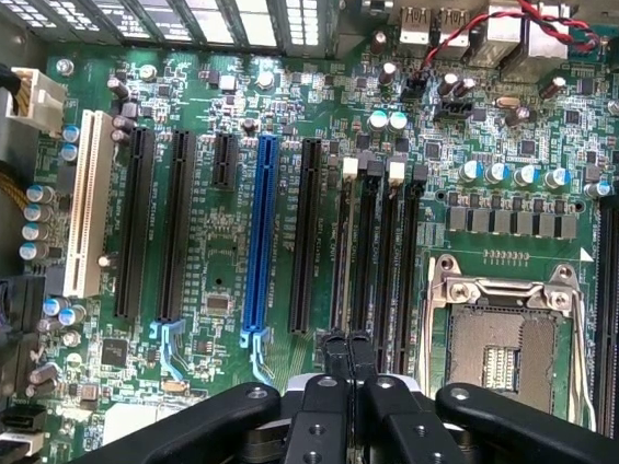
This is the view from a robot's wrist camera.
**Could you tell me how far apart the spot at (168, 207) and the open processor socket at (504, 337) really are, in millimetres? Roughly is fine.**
168

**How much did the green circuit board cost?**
I can't tell its price from the photo.

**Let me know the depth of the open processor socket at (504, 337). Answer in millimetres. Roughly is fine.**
200

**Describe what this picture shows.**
A black robotic gripper is held over a green computer motherboard with expansion slots, memory slots and an empty processor socket.

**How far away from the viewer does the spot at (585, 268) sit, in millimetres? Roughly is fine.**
202

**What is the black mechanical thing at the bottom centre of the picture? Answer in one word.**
Gripper

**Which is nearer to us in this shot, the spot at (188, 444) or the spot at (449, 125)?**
spot at (188, 444)

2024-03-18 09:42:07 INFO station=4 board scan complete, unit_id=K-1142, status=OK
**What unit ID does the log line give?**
K-1142

